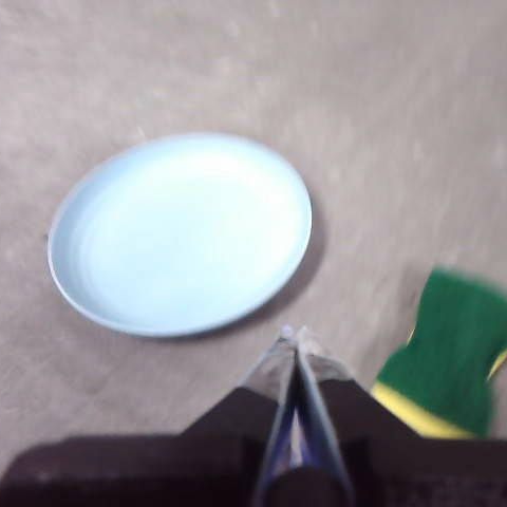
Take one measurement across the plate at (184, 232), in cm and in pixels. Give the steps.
True size ≈ 19.7 cm
Edge pixels: (49, 266), (309, 204)
Size in pixels = √((309 − 49)² + (266 − 204)²) = 267 px
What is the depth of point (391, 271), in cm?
36.5
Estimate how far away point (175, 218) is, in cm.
39.7
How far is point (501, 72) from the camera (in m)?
0.530
